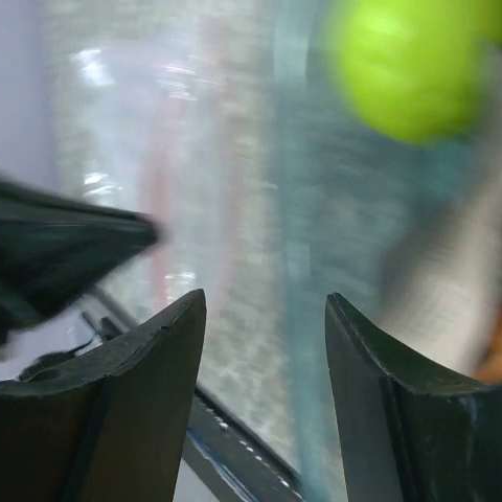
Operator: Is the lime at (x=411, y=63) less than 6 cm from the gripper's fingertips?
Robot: no
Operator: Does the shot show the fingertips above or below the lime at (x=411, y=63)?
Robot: below
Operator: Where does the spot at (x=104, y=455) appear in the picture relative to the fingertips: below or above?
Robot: below
